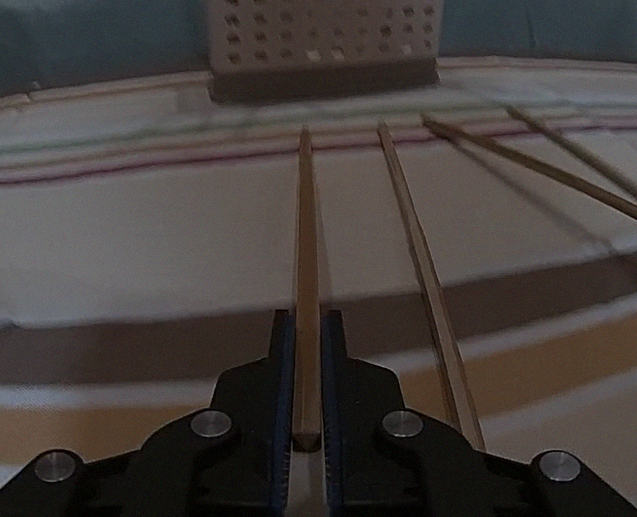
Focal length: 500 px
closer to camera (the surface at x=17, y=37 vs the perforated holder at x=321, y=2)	The perforated holder at x=321, y=2
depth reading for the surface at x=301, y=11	324 millimeters
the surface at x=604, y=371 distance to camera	168 millimeters
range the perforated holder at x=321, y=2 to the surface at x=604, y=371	293 millimeters
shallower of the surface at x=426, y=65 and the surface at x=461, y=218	The surface at x=461, y=218
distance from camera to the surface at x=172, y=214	245 millimeters
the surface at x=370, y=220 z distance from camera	243 millimeters
